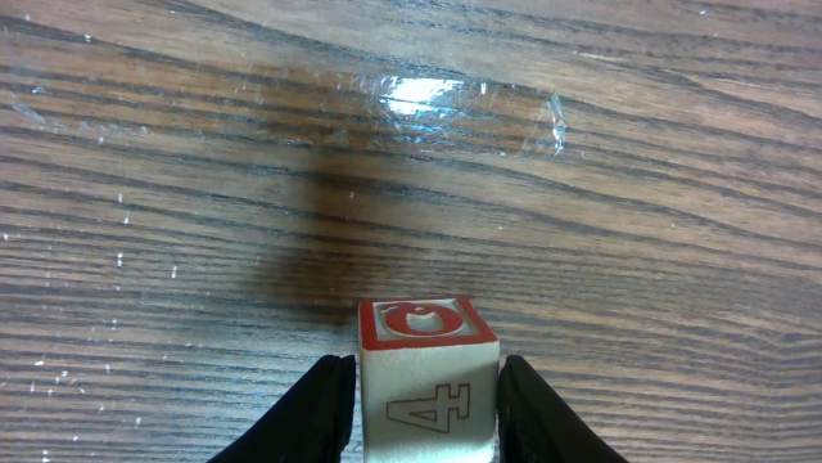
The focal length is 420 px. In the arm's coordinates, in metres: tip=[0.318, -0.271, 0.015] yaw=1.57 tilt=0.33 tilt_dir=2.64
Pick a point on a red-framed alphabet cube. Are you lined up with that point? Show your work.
Red-framed alphabet cube: at (427, 337)
Going straight down, the gripper lands at: (408, 380)
Offset right in the image ≈ 0.002 m
Offset up in the image ≈ 0.014 m
Image right, in the arm's axes = (cos(yaw), sin(yaw)) = (cos(1.57), sin(1.57)) = (0.001, 1.000)
Image up, in the arm's axes = (-sin(yaw), cos(yaw)) = (-1.000, 0.001)
Move = offset right × image right + offset up × image up = 0.002 × (0.001, 1.000) + 0.014 × (-1.000, 0.001) = (-0.014, 0.002) m
Goal = tip + move = (0.318, -0.271) + (-0.014, 0.002) = (0.304, -0.269) m
Distance to move = √((-0.014)² + 0.002²) = 0.014 m
Lined up (within 0.02 m)? 0.014 < 0.02, so yes
